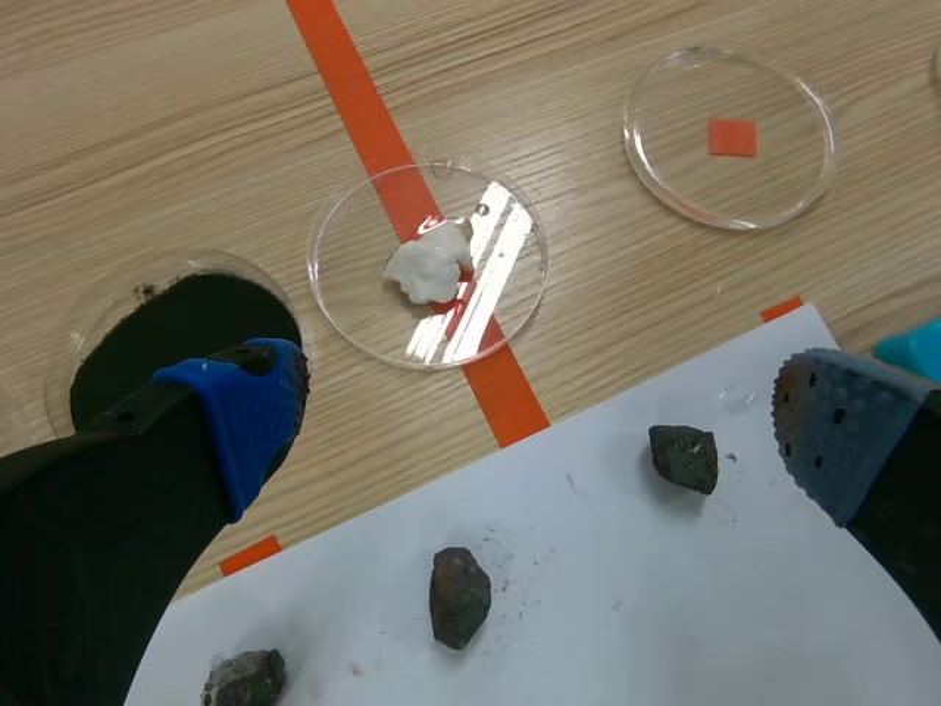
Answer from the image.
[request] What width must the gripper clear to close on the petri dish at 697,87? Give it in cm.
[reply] ~9.5 cm
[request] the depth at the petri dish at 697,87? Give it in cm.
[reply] ~26.0 cm
